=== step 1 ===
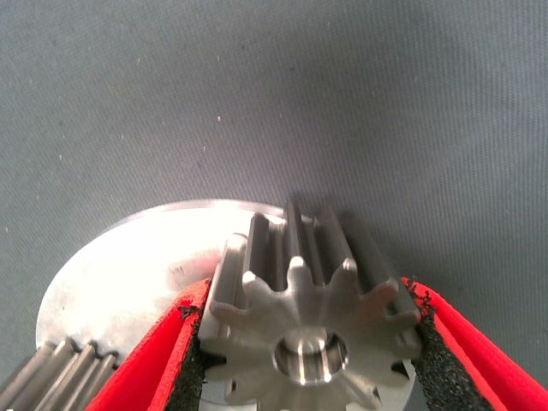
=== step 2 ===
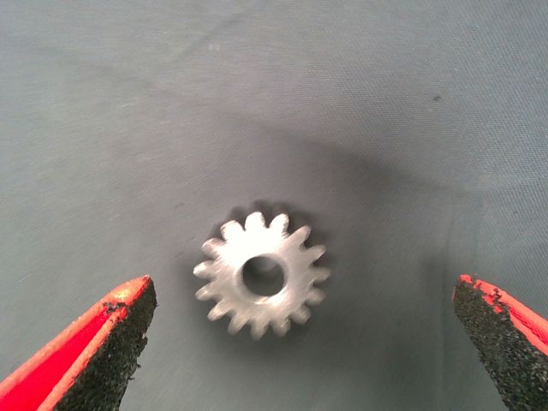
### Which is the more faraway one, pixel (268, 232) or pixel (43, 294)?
pixel (43, 294)

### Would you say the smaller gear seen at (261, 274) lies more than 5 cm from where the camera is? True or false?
true

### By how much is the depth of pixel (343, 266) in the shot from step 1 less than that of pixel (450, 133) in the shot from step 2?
5.8 cm

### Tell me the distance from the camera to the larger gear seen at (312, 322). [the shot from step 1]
6.9 cm

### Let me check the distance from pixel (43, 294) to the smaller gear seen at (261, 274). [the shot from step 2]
8.7 cm

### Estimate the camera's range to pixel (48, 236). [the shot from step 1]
10.1 cm

